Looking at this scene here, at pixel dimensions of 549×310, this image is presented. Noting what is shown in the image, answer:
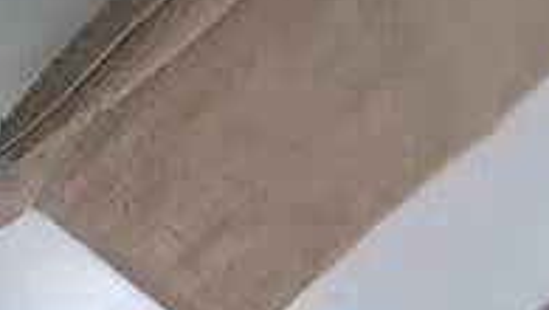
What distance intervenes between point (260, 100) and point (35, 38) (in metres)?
0.120

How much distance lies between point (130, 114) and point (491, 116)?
22.7 cm

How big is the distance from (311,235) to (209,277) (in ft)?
0.224

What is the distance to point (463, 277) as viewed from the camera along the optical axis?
1.532ft

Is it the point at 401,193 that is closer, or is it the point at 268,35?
the point at 268,35

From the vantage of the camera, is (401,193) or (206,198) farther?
(401,193)

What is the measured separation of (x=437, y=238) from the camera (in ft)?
1.434

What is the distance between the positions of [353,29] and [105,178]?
0.152 m

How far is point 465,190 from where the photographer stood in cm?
42.7

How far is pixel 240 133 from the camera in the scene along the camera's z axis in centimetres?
33.2

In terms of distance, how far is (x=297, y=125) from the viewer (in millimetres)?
344

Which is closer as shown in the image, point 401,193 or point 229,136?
point 229,136

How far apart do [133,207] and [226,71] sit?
88 mm

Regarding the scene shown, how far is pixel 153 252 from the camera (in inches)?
13.52

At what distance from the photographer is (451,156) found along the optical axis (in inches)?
15.78

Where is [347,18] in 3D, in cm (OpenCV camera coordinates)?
(3.7, -7.1, 32.6)

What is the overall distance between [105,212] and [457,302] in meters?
0.288

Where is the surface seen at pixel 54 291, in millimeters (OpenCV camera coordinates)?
(-124, 77, 331)

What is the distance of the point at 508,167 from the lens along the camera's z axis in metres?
0.433

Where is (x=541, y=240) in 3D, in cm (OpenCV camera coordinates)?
(19.7, 6.4, 48.4)

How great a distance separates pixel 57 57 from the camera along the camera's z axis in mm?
256
